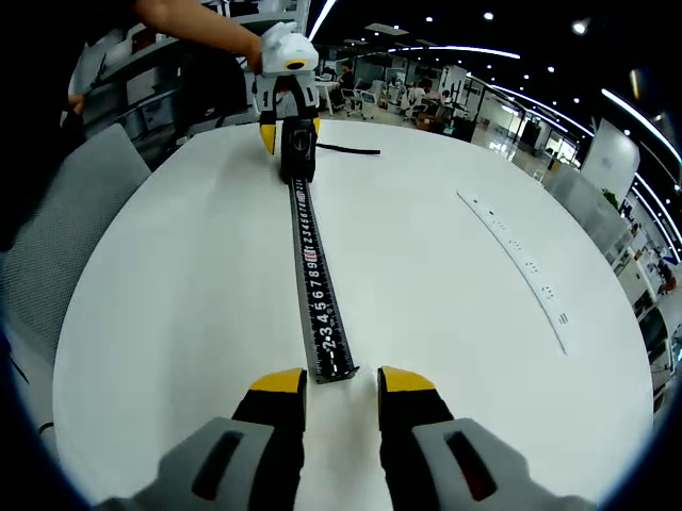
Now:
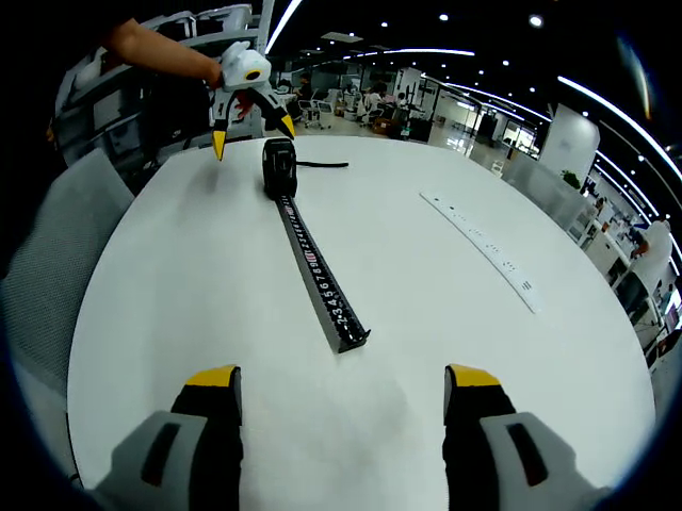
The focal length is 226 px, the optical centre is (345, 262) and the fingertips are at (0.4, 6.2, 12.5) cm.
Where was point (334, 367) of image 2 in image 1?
[312, 397]
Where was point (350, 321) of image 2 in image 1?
[338, 347]
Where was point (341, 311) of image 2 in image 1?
[331, 331]
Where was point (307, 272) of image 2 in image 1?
[301, 274]
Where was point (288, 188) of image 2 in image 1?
[304, 172]
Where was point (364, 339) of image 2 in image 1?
[352, 373]
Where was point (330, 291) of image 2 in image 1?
[324, 302]
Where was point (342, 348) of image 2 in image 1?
[321, 381]
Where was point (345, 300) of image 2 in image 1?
[339, 318]
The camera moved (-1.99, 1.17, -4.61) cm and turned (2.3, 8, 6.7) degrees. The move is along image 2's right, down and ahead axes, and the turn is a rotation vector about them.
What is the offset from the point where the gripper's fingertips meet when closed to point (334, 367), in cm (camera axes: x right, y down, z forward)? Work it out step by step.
In image 1: (312, 397)
Lens distortion: too large to triangulate
Estimated depth ≈ 16.3 cm
Right of the camera ≈ -0.9 cm
Down from the camera ≈ 8.2 cm
Offset = (right, down, depth) - fingertips = (-0.9, 8.2, 16.3) - (0.4, 6.2, 12.5) = (-1.3, 2.0, 3.8) cm
Between the fingers? no
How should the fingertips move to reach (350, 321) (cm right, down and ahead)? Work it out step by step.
In image 1: (338, 347)
Lens distortion: small
Without the rotation = (338, 347) rotated by (-2.3, -8, -6.7) degrees = (317, 361)
Parallax in y = 361 - 321 = 40 px
Pixels from centre = 361 - 262 = 99 px
Depth = (focal length × move down - pixels from centre × move ahead) / parallax = (226 × 1.17 - 99 × (-4.61)) / 40 = (264.42 - (-456.39)) / 40 = 720.81 / 40 = 18.0 cm
Right of the camera = (x - centre x) × depth / focal length = (350 - 345) × 18.0 / 226 = 0.4 cm
Down from the camera = (y - centre y) × depth / focal length = (321 - 262) × 18.0 / 226 = 4.7 cm
Offset = (right, down, depth) - fingertips = (0.4, 4.7, 18.0) - (0.4, 6.2, 12.5) = (0.0, -1.5, 5.5) cm
Between the fingers? no
